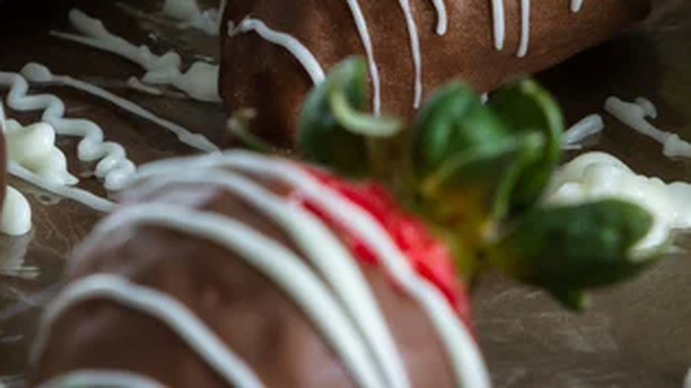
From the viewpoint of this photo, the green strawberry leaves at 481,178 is 21 centimeters away.
